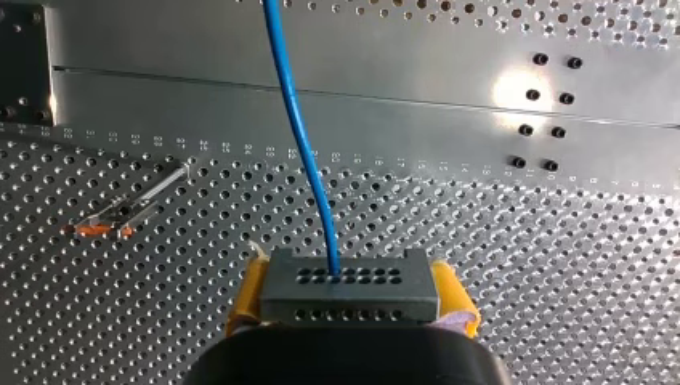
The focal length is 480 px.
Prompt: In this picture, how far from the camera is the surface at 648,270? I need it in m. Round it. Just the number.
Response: 0.48

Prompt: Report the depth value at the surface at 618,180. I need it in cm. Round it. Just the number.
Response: 45

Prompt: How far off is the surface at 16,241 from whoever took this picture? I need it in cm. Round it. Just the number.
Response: 46

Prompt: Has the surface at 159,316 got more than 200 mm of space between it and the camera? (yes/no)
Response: yes

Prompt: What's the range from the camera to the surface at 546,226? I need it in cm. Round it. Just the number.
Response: 46

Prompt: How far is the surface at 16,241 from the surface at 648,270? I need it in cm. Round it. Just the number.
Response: 62

